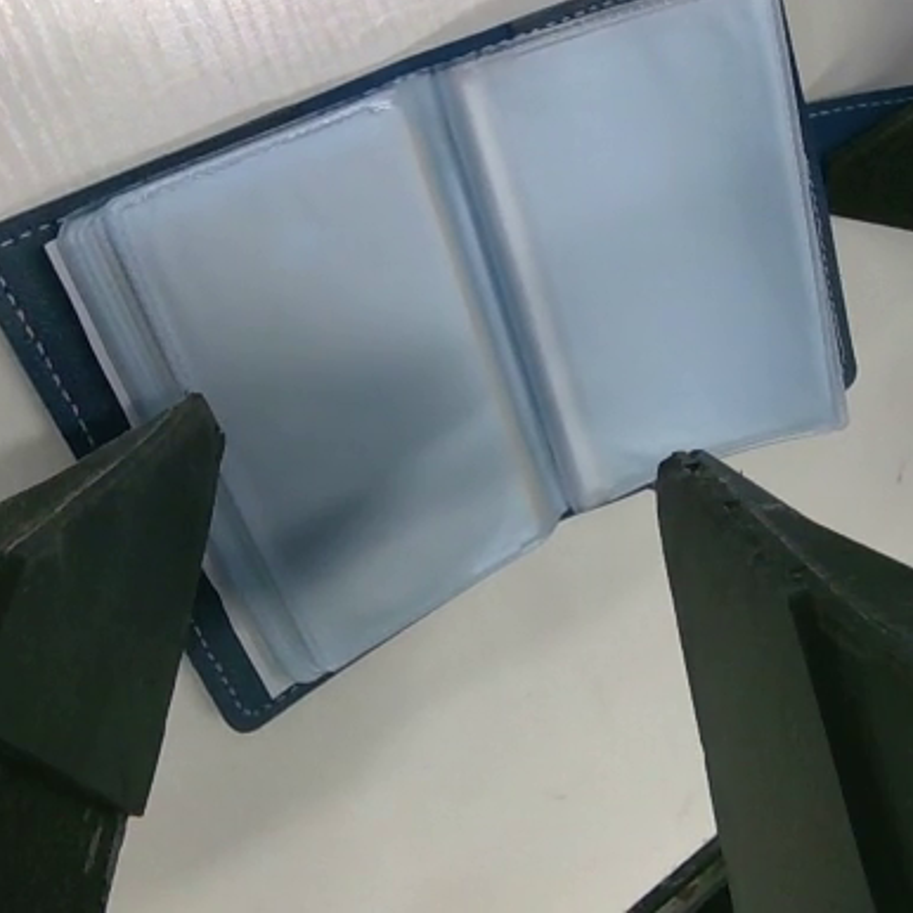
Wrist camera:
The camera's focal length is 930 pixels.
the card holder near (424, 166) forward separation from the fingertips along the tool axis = 4.7 cm
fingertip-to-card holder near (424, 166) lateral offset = 0.2 cm to the left
